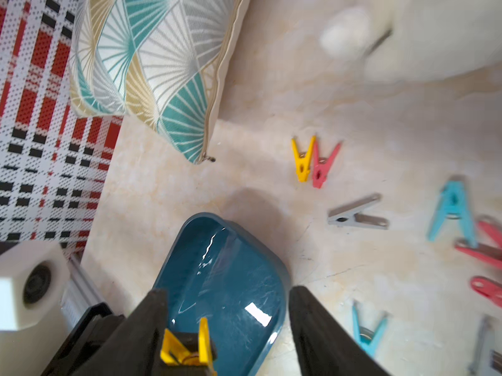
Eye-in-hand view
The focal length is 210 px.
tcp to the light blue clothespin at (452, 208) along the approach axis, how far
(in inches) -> About 4.0 inches.
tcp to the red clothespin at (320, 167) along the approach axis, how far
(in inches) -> About 6.9 inches.
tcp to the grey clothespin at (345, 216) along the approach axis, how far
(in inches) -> About 5.3 inches.
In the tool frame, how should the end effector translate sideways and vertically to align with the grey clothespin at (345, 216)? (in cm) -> Right: 12.9 centimeters, then down: 4.6 centimeters.
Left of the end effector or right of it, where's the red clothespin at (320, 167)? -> Right.
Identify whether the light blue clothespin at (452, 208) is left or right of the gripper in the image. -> Right.
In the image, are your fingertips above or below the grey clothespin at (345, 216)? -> Below.
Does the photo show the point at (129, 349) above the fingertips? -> No.
